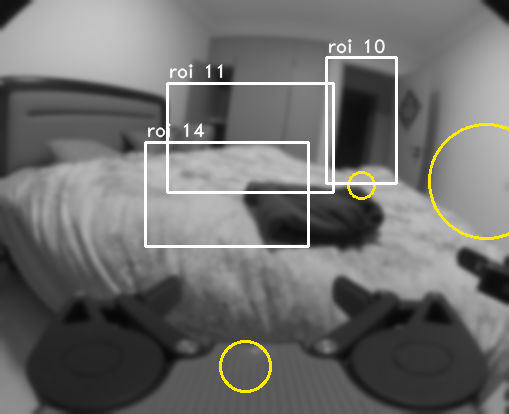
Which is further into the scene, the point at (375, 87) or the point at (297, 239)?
The point at (375, 87).
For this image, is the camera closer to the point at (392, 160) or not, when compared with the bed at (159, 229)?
No.
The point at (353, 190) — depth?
Approximately 518 millimeters.
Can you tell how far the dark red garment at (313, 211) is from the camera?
Approximately 414 millimeters.
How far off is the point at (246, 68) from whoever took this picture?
Approximately 2801 millimeters.
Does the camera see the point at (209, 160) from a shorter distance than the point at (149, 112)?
Yes.
